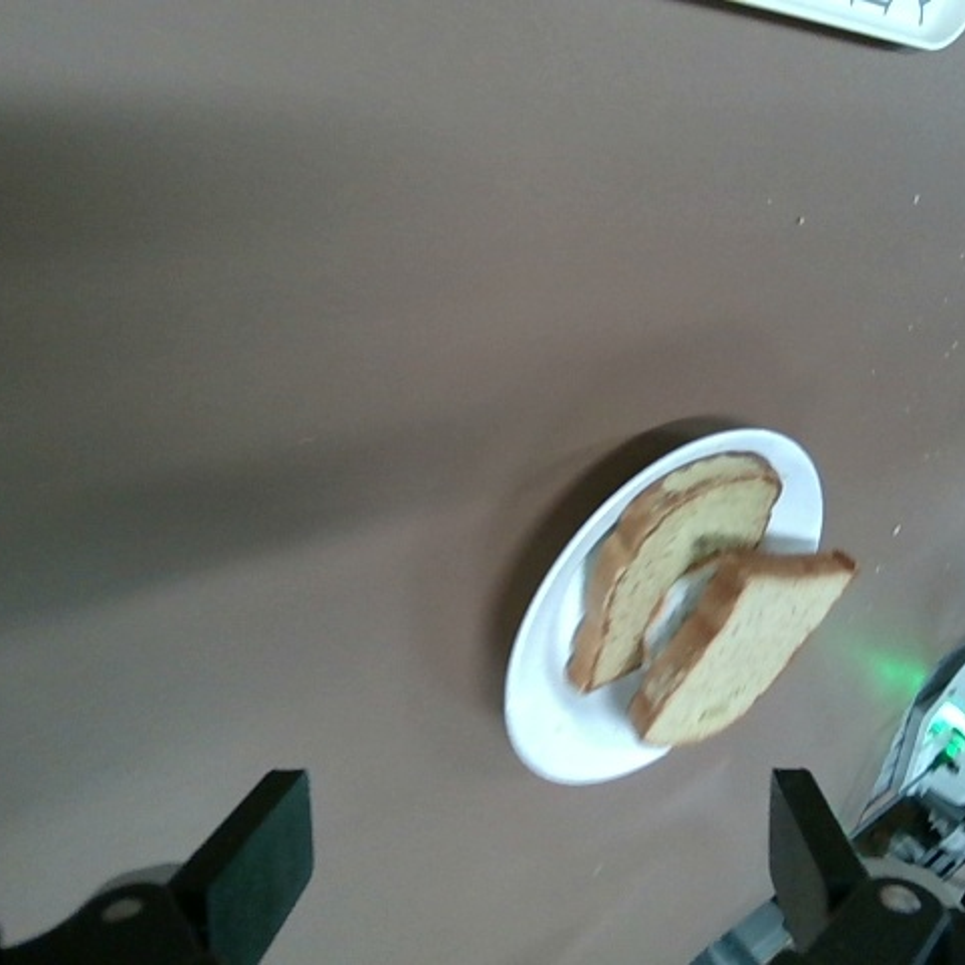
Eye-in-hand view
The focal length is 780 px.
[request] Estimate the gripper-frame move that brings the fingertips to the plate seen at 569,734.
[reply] Left 0.002 m, down 0.098 m and forward 0.264 m.
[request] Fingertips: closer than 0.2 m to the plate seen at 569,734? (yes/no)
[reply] No.
